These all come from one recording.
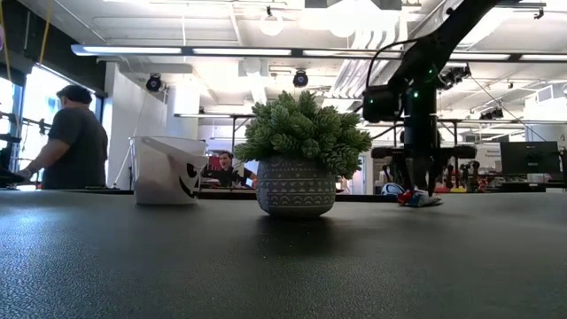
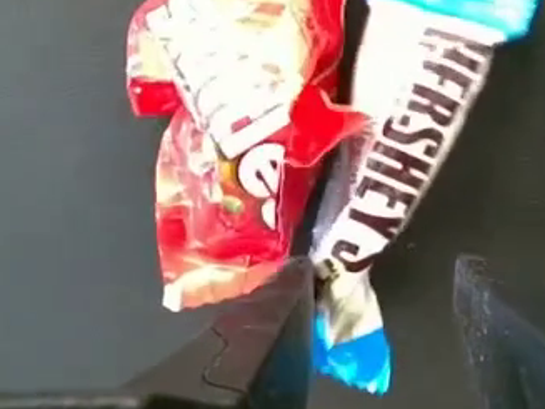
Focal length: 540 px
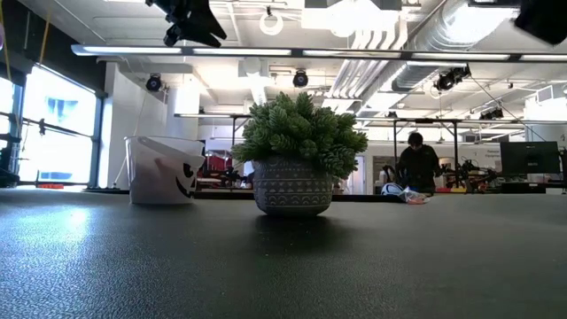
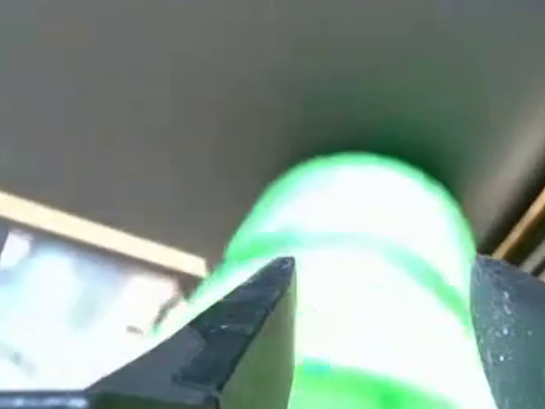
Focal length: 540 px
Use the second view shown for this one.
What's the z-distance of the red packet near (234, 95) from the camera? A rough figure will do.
107 millimeters

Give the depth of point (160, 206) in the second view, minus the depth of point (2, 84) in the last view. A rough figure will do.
-165 millimeters

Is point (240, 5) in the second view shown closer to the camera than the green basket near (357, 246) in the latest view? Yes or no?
yes

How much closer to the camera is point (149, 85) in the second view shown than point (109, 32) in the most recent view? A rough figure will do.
131 millimeters

